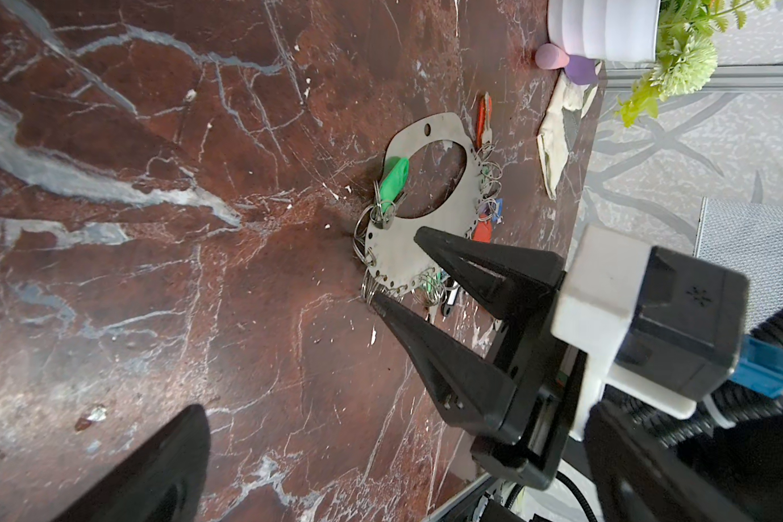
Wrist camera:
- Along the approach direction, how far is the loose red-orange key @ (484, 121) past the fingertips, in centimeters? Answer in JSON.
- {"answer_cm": 29.5}
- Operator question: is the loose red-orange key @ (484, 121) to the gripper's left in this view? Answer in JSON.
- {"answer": false}
